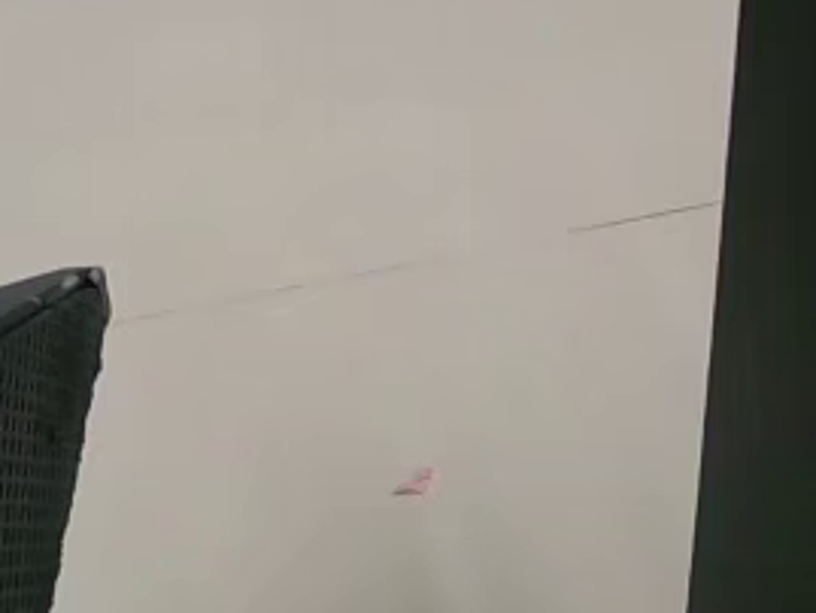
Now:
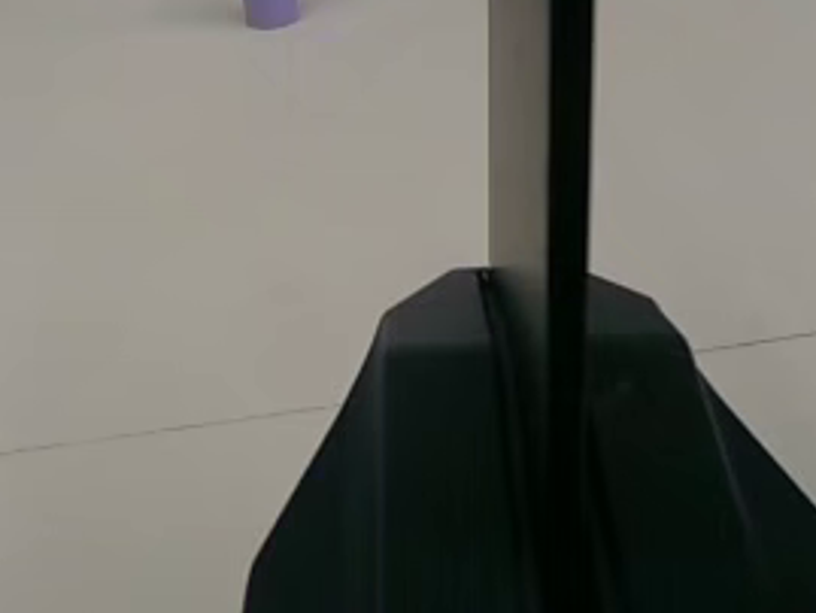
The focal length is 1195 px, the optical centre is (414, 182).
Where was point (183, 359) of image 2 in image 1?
[275, 238]
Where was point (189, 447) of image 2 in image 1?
[292, 310]
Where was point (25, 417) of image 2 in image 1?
[137, 294]
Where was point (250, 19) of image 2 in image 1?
out of view
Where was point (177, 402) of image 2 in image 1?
[275, 273]
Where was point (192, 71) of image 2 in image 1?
out of view
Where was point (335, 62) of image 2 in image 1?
out of view
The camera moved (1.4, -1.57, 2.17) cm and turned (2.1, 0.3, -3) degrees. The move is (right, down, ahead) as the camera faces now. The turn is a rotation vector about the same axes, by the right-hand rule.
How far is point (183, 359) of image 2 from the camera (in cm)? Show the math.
Same point in image 1: (275, 238)
Lens distortion: small
With the camera's turn undone = (275, 238) rotated by (-2.1, -0.3, 3) degrees = (264, 274)
Shift in y = 274 − 359 = -85 px
Pixels from centre = 274 − 182 = 92 px
Depth = (focal length × move down − pixels from centre × move ahead) ÷ shift = (1195 × (-1.57) − 92 × 2.17) ÷ (-85) = (-1876.15 − 199.64) ÷ (-85) = -2075.79 ÷ (-85) = 24.4 cm
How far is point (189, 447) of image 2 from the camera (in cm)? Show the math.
Same point in image 1: (292, 310)
Lens distortion: small
With the camera's turn undone = (292, 310) rotated by (-2.1, -0.3, 3) degrees = (277, 348)
Shift in y = 348 − 447 = -99 px
Pixels from centre = 348 − 182 = 166 px
Depth = (focal length × move down − pixels from centre × move ahead) ÷ shift = (1195 × (-1.57) − 166 × 2.17) ÷ (-99) = (-1876.15 − 360.22) ÷ (-99) = -2236.37 ÷ (-99) = 22.6 cm
